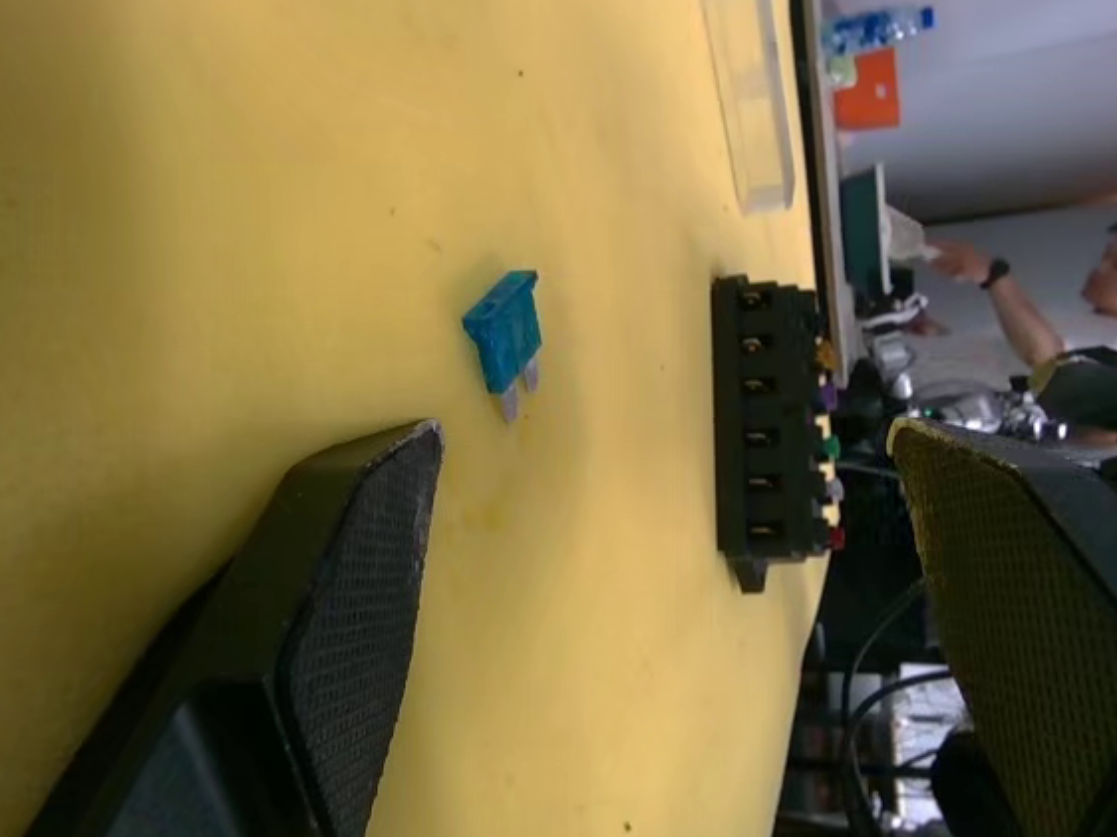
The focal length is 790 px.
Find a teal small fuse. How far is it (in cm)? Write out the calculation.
Location: (501, 325)
Opposite edges: (500, 281), (505, 418)
Span in the image = sqrt((505 - 500)**2 + (418 - 281)**2) = 137 px
Real span ~ 2.1 cm
Distance = focal length * real span / span in the image = 790 * 2.1 / 137 = 12.1 cm
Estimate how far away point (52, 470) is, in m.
0.061
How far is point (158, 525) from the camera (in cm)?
6.7
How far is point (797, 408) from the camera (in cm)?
26.3
